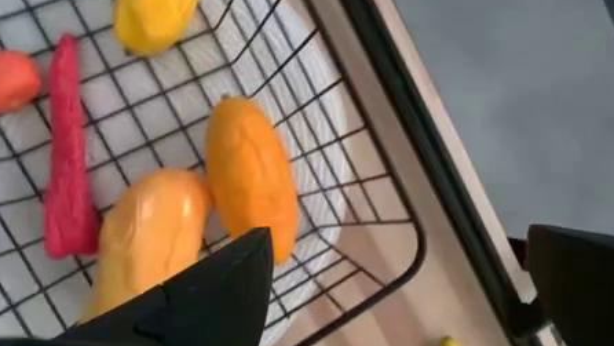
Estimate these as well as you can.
Operator: Depth check: is the spot at (248, 53) in front of the spot at (609, 190) from the camera's point of view? Format: JSON
Robot: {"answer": true}
Operator: Which one is farther, camera-wise: the spot at (230, 57) or the spot at (534, 101)? Format: JSON
Robot: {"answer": "spot at (534, 101)"}
Operator: How far off is the spot at (88, 201) from whoever took this picture? (Unit: millimeters) A rough figure will do. Format: JSON
Robot: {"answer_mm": 311}
Operator: Has the spot at (136, 149) got more than 140 millimetres of space between it and the camera? Format: JSON
Robot: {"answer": true}
Operator: Is the spot at (92, 192) nearer than 700 millimetres to the camera or not? Format: JSON
Robot: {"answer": true}
Operator: How far apart are the spot at (136, 149) and the spot at (88, 201) in real space, point to point? (Unit: millimeters) A rough figure will do. Format: JSON
Robot: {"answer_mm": 49}
